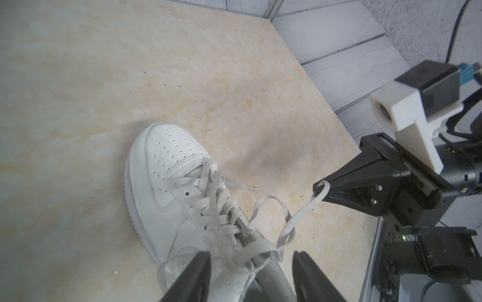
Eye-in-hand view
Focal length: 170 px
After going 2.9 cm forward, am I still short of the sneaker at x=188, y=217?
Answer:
yes
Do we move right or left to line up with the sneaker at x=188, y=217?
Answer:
left
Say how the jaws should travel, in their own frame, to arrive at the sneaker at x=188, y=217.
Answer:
5.6 cm left, 3.1 cm down, 5.8 cm forward
